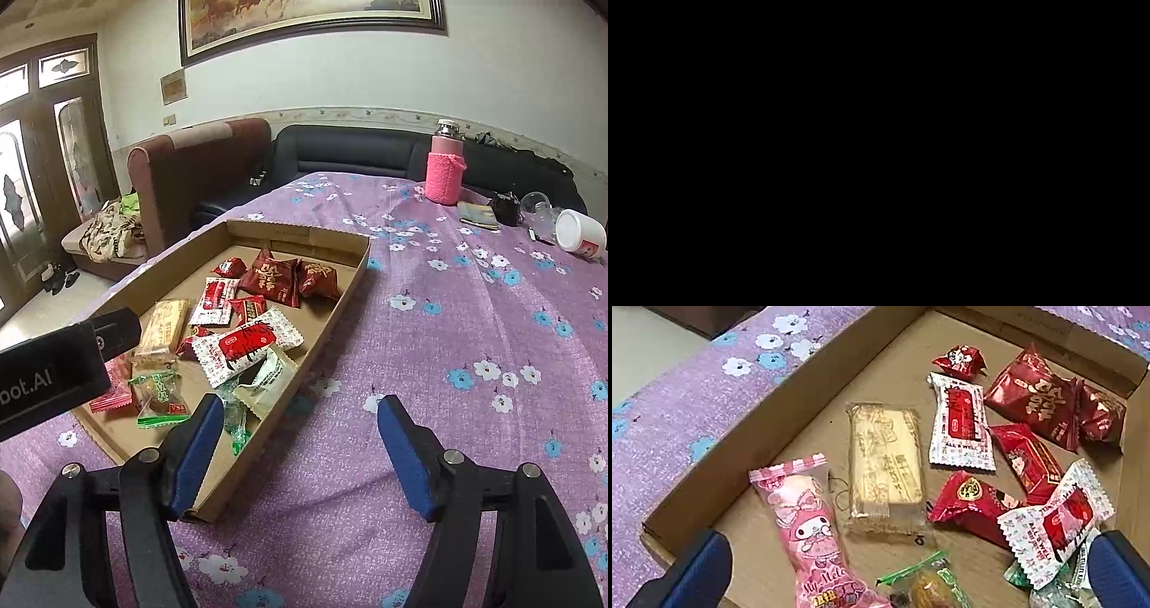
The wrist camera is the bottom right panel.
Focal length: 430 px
required jaw opening for the beige biscuit bar at (884, 469): 3.8 centimetres
depth reading for the green-edged candy at (939, 597): 16.0 centimetres
the green-edged candy at (939, 597) to the beige biscuit bar at (884, 469) straight line: 7.6 centimetres
depth to the shallow cardboard tray at (791, 387): 22.2 centimetres
